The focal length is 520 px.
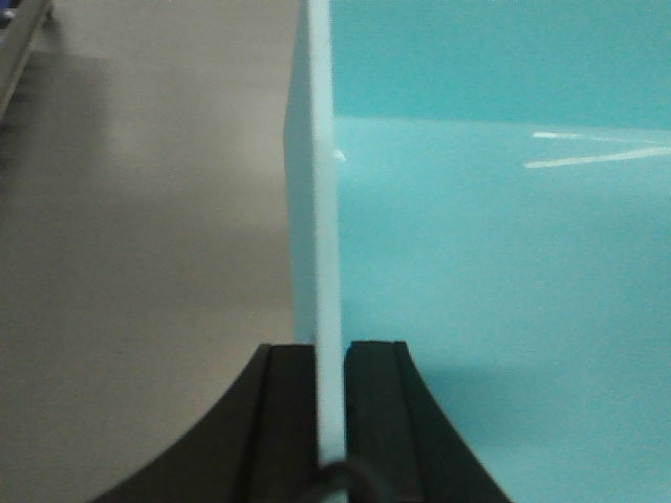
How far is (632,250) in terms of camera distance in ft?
0.852

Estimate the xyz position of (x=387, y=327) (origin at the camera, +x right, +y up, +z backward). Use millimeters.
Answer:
(25, -39, -201)

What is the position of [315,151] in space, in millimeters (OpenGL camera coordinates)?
(-2, 15, -99)

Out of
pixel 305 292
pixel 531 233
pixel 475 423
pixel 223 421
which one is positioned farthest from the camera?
pixel 531 233

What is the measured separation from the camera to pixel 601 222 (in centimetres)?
26.3

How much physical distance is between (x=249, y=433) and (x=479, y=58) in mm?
180

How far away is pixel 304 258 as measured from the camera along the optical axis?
0.152 meters

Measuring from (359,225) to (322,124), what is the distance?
0.473 ft

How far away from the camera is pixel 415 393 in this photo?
90 millimetres

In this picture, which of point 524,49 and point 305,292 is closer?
point 305,292

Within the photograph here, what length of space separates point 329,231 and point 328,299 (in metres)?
0.012

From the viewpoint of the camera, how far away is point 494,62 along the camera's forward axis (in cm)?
21.3

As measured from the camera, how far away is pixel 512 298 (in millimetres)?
217

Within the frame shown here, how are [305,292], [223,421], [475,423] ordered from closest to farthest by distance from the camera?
[223,421], [305,292], [475,423]

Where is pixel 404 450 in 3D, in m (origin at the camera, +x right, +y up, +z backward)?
(0.012, -0.032, -0.075)

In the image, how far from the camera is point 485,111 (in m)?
0.269

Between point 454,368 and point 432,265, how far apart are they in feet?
0.140

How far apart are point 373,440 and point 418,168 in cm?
19.6

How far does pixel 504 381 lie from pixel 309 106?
14.1 centimetres

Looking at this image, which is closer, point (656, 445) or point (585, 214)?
point (656, 445)

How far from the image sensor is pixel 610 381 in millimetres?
208

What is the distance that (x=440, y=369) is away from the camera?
19.9cm

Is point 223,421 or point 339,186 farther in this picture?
point 339,186
